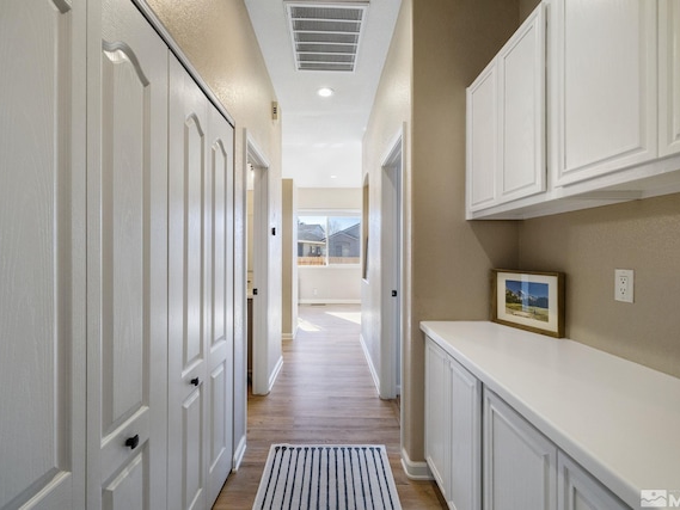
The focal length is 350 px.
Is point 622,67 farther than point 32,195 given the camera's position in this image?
Yes

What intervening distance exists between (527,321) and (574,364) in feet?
1.63

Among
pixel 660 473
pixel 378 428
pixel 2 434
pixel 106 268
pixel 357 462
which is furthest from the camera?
pixel 378 428

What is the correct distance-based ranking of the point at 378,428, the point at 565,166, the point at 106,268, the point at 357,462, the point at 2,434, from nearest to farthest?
the point at 2,434
the point at 106,268
the point at 565,166
the point at 357,462
the point at 378,428

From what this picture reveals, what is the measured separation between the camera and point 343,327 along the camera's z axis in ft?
19.0

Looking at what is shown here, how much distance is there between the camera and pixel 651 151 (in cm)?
92

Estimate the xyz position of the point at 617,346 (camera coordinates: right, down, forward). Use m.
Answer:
(1.06, 0.35, 1.38)

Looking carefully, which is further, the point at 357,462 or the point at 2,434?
the point at 357,462

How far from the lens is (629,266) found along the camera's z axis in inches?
51.9

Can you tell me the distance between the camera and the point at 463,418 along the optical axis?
4.76 ft

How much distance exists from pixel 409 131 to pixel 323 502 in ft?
6.77

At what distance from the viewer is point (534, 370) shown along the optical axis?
123 cm

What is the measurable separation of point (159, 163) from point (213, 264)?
0.66 m

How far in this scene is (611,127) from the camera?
104 centimetres

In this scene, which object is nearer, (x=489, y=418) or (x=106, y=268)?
(x=106, y=268)

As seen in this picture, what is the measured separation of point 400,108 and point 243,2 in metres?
1.18

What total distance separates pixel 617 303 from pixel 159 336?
1685mm

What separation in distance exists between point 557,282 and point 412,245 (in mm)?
707

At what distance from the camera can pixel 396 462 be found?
6.99ft

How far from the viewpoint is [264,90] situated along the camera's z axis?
2.89 meters

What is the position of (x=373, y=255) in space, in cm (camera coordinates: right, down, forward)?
(33, 0, 355)

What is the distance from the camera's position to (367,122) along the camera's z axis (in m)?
4.04

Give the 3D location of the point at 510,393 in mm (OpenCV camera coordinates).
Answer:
(511, 416, 1064)
